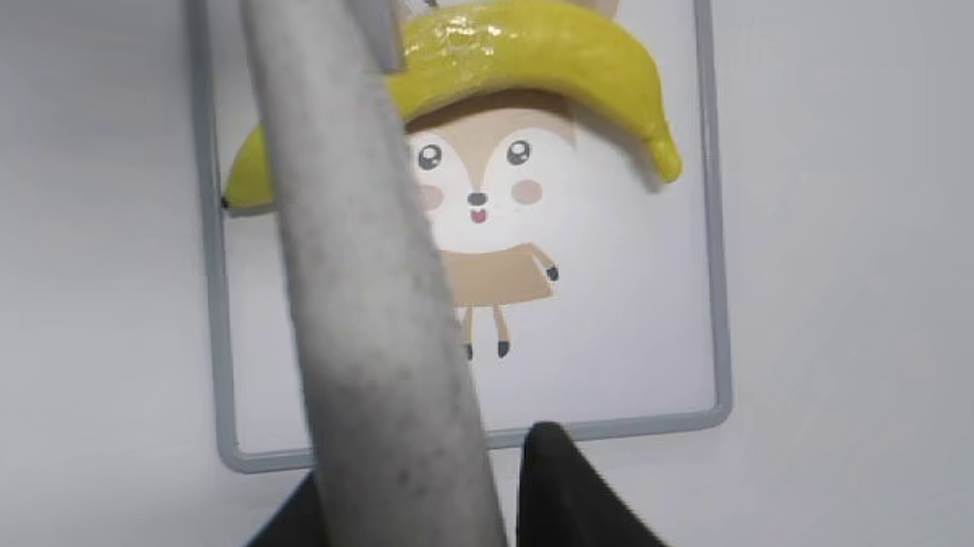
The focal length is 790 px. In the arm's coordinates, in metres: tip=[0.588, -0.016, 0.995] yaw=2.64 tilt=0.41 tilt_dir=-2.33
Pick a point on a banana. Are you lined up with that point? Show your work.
Banana: pixel (543, 44)
Going straight down, the gripper lands at: (450, 491)
Gap right in the picture ~ 0.061 m
Gap up in the picture ~ 0.127 m
Picture right, in the arm's axes = (cos(yaw), sin(yaw)) = (cos(2.64), sin(2.64)) = (-0.877, 0.481)
Picture up, in the arm's axes = (-sin(yaw), cos(yaw)) = (-0.481, -0.877)
Move = gap right * picture right + gap up * picture up = 0.061 * (-0.877, 0.481) + 0.127 * (-0.481, -0.877) = (-0.115, -0.082) m
New position = tip + move = (0.588, -0.016) + (-0.115, -0.082) = (0.473, -0.098) m
Length of the move = sqrt((-0.115)**2 + (-0.082)**2) = 0.141 m
Lined up (within 0.02 m)? 0.141 >= 0.02, so no
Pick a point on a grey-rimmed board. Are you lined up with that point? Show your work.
Grey-rimmed board: pixel (549, 341)
Going straight down, the gripper lands at: (450, 491)
Gap right in the picture ~ 0.071 m
Gap up in the picture ~ 0.010 m
Picture right, in the arm's axes = (cos(yaw), sin(yaw)) = (cos(2.64), sin(2.64)) = (-0.877, 0.481)
Picture up, in the arm's axes = (-sin(yaw), cos(yaw)) = (-0.481, -0.877)
Move = gap right * picture right + gap up * picture up = 0.071 * (-0.877, 0.481) + 0.010 * (-0.481, -0.877) = (-0.067, 0.025) m
New position = tip + move = (0.588, -0.016) + (-0.067, 0.025) = (0.521, 0.009) m
Length of the move = sqrt((-0.067)**2 + 0.025**2) = 0.072 m
Lined up (within 0.02 m)? 0.072 >= 0.02, so no
